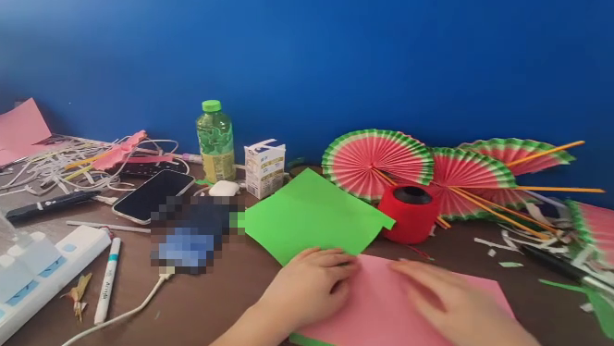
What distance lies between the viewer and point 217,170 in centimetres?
52.4

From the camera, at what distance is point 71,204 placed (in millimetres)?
446

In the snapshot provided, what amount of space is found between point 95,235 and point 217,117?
0.975 ft

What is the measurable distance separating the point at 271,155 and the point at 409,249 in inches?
9.58

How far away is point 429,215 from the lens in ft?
1.49

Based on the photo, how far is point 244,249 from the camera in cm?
44.0

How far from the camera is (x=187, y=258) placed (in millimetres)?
392

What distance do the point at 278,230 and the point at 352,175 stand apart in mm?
161

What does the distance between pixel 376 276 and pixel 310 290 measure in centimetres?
12.0

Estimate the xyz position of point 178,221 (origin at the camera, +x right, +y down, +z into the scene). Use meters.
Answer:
(-0.203, 0.105, 0.458)

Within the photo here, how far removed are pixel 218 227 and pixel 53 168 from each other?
1.390ft

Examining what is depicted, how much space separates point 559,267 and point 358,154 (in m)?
0.27

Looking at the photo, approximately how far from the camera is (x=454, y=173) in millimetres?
475

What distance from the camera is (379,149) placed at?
479 mm

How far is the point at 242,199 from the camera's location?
1.786ft

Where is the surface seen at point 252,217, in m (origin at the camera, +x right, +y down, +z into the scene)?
(-0.082, 0.088, 0.452)

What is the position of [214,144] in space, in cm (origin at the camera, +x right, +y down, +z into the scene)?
(-15.4, -6.3, 47.8)

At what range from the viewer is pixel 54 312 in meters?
0.32
